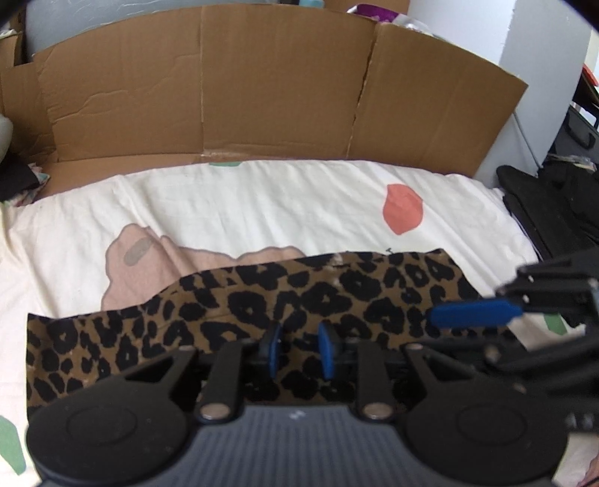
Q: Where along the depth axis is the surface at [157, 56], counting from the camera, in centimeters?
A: About 25.1 centimeters
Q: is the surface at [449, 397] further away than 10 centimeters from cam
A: No
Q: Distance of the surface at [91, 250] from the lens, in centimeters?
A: About 20.7 centimeters
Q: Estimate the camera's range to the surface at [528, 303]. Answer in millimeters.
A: About 116 millimeters
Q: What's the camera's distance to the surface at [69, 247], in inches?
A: About 8.0 inches
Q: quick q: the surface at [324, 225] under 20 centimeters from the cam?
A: No
